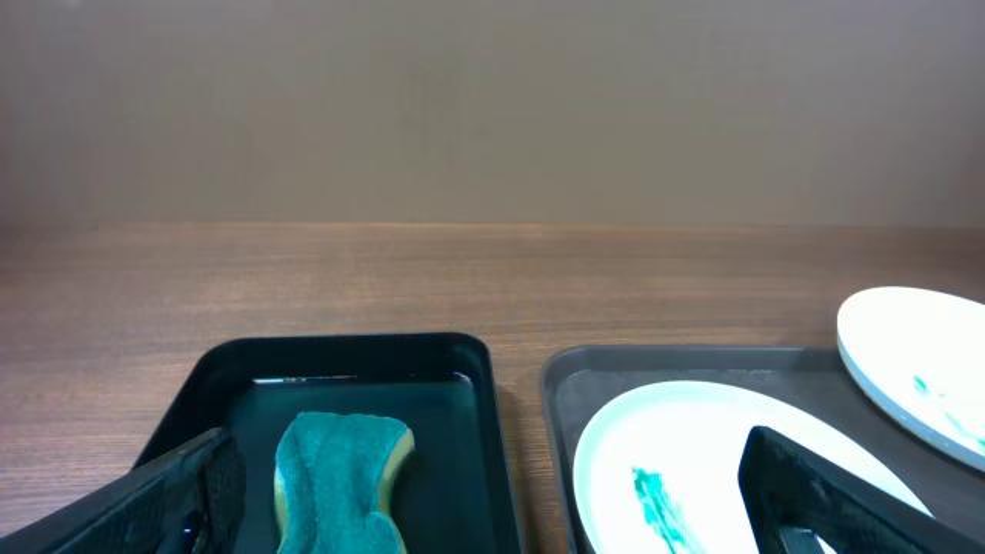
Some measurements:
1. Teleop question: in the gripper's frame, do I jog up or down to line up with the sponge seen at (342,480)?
down
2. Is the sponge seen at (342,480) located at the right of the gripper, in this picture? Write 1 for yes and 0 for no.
0
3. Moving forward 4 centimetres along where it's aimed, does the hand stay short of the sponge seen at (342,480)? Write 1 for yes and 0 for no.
1
